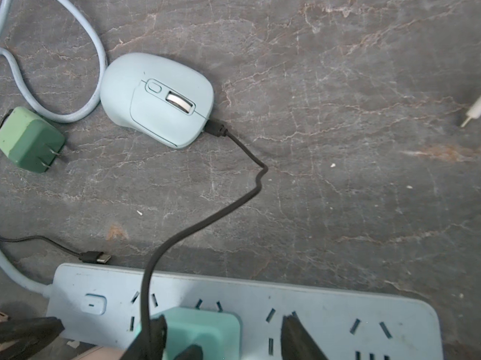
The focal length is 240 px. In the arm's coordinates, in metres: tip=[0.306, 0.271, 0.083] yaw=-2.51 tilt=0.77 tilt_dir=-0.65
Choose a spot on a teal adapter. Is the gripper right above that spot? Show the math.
Teal adapter: pixel (221, 342)
Spot straight below the gripper: (231, 322)
Error right in the picture ≈ -0.001 m
Error up in the picture ≈ -0.005 m
Picture right, in the arm's axes = (cos(yaw), sin(yaw)) = (cos(-2.51), sin(-2.51)) = (-0.807, -0.590)
Picture up, in the arm's axes = (-sin(yaw), cos(yaw)) = (0.590, -0.807)
Move = error right * picture right + error up * picture up = -0.001 * (-0.807, -0.590) + (-0.005) * (0.590, -0.807) = (-0.002, 0.005) m
Goal = tip + move = (0.306, 0.271) + (-0.002, 0.005) = (0.304, 0.276) m
Length of the move = sqrt((-0.002)^2 + 0.005^2) = 0.005 m
Lined up (within 0.02 m)? 0.005 < 0.02, so yes
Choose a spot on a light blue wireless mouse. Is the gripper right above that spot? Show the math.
Light blue wireless mouse: pixel (157, 98)
Spot straight below the gripper: (231, 322)
Error right in the picture ≈ -0.061 m
Error up in the picture ≈ 0.131 m
Picture right, in the arm's axes = (cos(yaw), sin(yaw)) = (cos(-2.51), sin(-2.51)) = (-0.807, -0.590)
Picture up, in the arm's axes = (-sin(yaw), cos(yaw)) = (0.590, -0.807)
Move = error right * picture right + error up * picture up = -0.061 * (-0.807, -0.590) + 0.131 * (0.590, -0.807) = (0.127, -0.070) m
Goal = tip + move = (0.306, 0.271) + (0.127, -0.070) = (0.433, 0.201) m
Length of the move = sqrt(0.127^2 + (-0.070)^2) = 0.145 m
Lined up (within 0.02 m)? 0.145 >= 0.02, so no
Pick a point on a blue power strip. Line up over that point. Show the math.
Blue power strip: pixel (333, 313)
Spot straight below the gripper: (231, 322)
Error right in the picture ≈ 0.046 m
Error up in the picture ≈ 0.001 m
Picture right, in the arm's axes = (cos(yaw), sin(yaw)) = (cos(-2.51), sin(-2.51)) = (-0.807, -0.590)
Picture up, in the arm's axes = (-sin(yaw), cos(yaw)) = (0.590, -0.807)
Move = error right * picture right + error up * picture up = 0.046 * (-0.807, -0.590) + 0.001 * (0.590, -0.807) = (-0.037, -0.028) m
Goal = tip + move = (0.306, 0.271) + (-0.037, -0.028) = (0.269, 0.243) m
Length of the move = sqrt((-0.037)^2 + (-0.028)^2) = 0.046 m
Lined up to begin with (within 0.02 m)? 0.046 >= 0.02, so no
